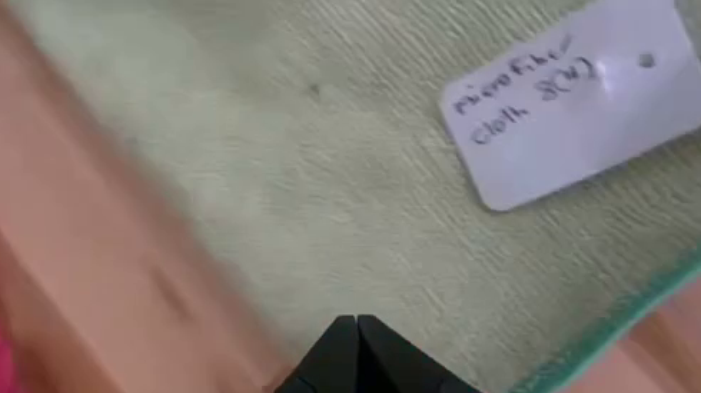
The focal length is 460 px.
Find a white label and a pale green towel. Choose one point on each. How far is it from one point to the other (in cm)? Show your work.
White label: pixel (595, 92), depth ≈ 11.9 cm
Pale green towel: pixel (265, 92), depth ≈ 14.3 cm
Gap across the image ≈ 8.8 cm
Depth gap = 14.3 − 11.9 = 2.4 cm
Total distance = √(gap across the image² + depth gap²) = √(8.8² + 2.4²) = 9.1 cm
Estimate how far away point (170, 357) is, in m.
0.159
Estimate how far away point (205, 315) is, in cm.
15.4
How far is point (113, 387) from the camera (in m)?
0.166
